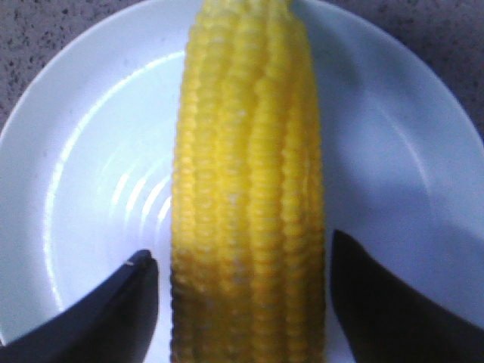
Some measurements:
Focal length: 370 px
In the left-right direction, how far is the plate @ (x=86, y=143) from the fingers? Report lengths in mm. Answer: 65 mm to the left
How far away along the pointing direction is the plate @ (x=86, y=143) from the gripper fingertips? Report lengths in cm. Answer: 4.6 cm
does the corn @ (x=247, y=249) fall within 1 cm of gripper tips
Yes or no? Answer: No
